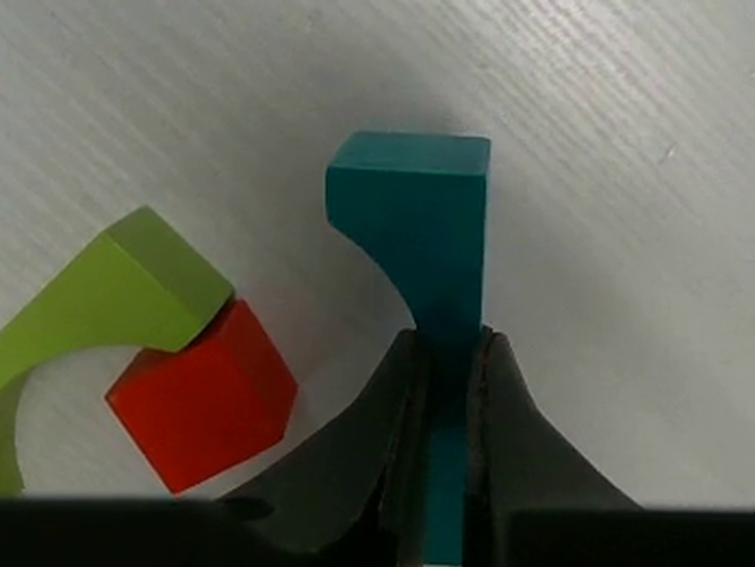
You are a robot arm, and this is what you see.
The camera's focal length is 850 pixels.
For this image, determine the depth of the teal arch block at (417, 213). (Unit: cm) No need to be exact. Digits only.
13
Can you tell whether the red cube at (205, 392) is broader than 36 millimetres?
No
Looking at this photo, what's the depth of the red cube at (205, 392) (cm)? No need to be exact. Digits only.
16
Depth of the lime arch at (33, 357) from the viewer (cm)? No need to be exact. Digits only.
16
